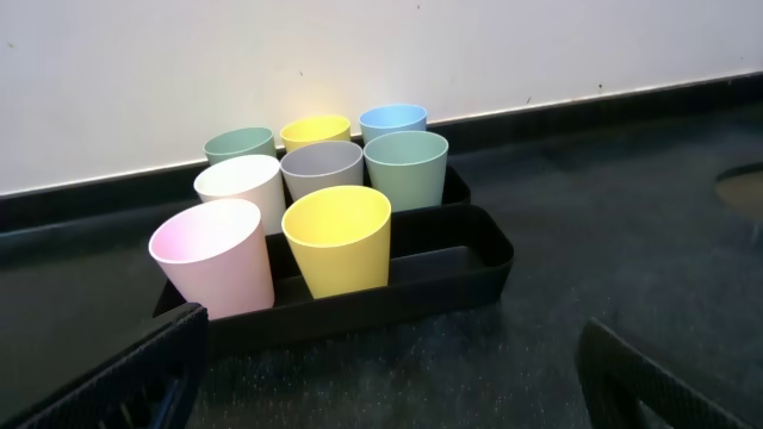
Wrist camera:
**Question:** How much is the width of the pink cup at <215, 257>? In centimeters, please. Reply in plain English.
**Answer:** Side to side, the width of the pink cup at <215, 257> is about 6.9 centimeters.

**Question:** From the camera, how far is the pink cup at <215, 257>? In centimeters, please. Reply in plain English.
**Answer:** The pink cup at <215, 257> sits 25.0 centimeters from the camera.

